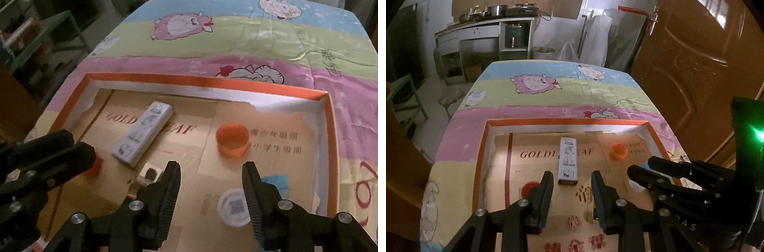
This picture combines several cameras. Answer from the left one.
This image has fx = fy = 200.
How wide is the orange cup near (x=232, y=139), for grasping purposes, in mm? -> 29
The shallow orange-rimmed box near (x=331, y=119) and the long white packet near (x=144, y=132): which one is nearer to the camera? -> shallow orange-rimmed box
